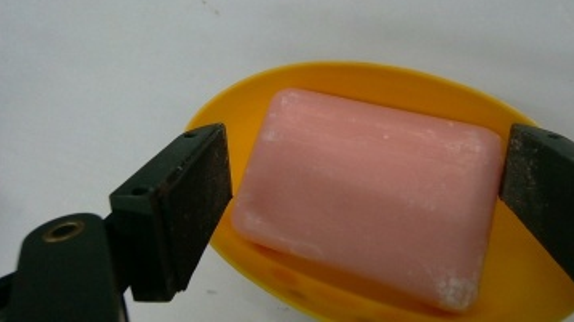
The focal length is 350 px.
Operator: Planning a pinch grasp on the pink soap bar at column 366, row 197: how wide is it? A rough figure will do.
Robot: roughly 5 centimetres
